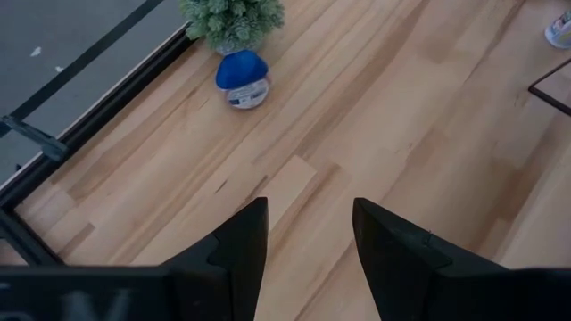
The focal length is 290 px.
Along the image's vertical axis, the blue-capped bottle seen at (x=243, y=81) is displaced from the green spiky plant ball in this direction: down.
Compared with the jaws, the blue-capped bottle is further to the left in the image.
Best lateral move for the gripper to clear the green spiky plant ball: right.
